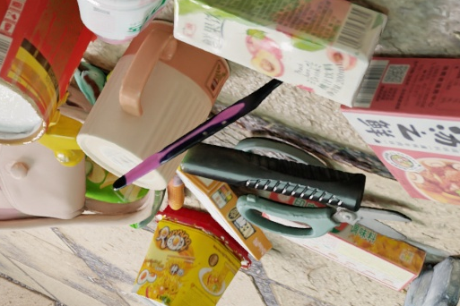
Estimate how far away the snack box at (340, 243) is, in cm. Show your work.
Edges: (267, 196), (423, 263)
Real size across the view ≈ 16.8 cm
Size in pixels = sqrt((423 - 267)^2 + (263 - 196)^2) = 170 px
Focal length ≈ 820 px
Distance from the camera = focal length * real size / size in pixels = 820 * 16.8 / 170 = 81.0 cm
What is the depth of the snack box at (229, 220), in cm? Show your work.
Edges: (178, 170), (262, 257)
Real size across the view ≈ 12.7 cm
Size in pixels = sqrt((262 - 178)^2 + (257 - 170)^2) = 121 px
Distance from the camera = focal length * real size / size in pixels = 820 * 12.7 / 121 = 86.1 cm
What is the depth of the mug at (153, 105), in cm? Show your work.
Edges: (187, 44), (111, 173)
Real size across the view ≈ 11.3 cm
Size in pixels = sqrt((187 - 111)^2 + (173 - 44)^2) = 150 px
Distance from the camera = focal length * real size / size in pixels = 820 * 11.3 / 150 = 61.8 cm
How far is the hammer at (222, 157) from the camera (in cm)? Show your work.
Edges: (114, 182), (361, 207)
Real size across the view ≈ 21.4 cm
Size in pixels = sqrt((361 - 114)^2 + (207 - 182)^2) = 248 px
Distance from the camera = focal length * real size / size in pixels = 820 * 21.4 / 248 = 70.8 cm
